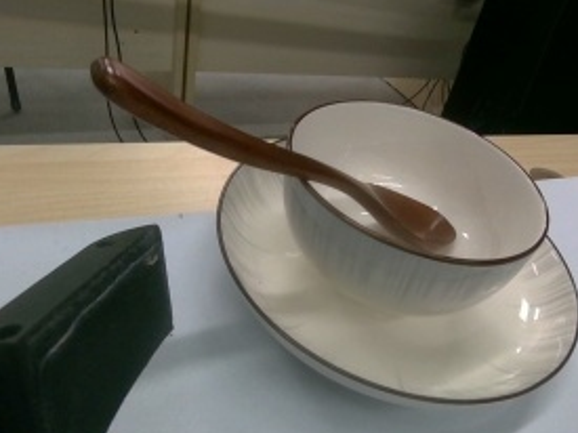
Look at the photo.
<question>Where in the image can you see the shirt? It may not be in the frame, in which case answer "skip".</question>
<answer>skip</answer>
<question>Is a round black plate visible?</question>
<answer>No</answer>
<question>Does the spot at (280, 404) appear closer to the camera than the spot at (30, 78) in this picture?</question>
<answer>Yes</answer>
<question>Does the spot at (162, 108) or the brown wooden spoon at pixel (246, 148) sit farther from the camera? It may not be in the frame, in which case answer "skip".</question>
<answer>The brown wooden spoon at pixel (246, 148)</answer>
